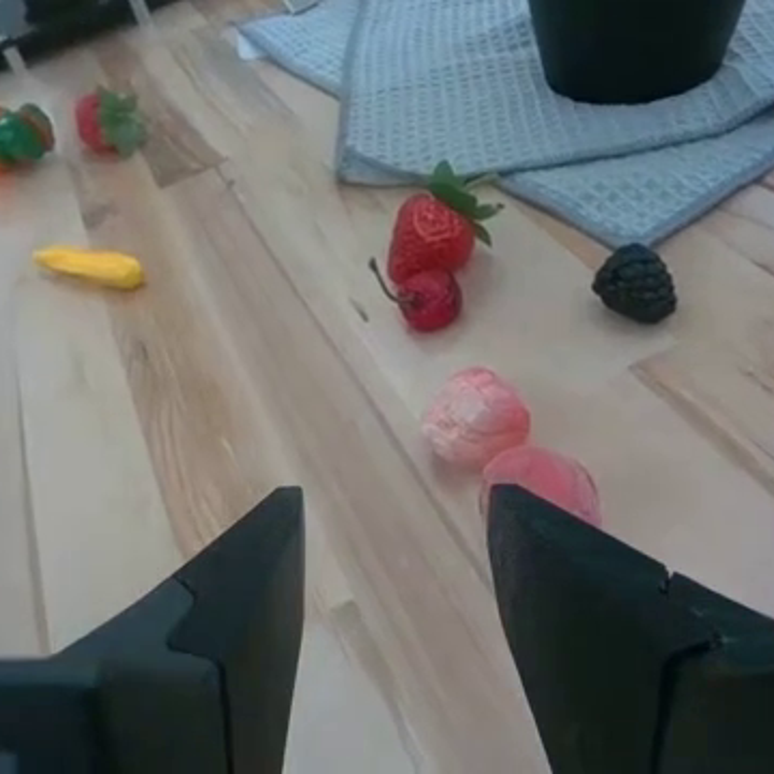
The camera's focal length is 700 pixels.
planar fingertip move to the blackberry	8.7 centimeters to the right; 0.8 centimeters up.
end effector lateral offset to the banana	12.2 centimeters to the left.
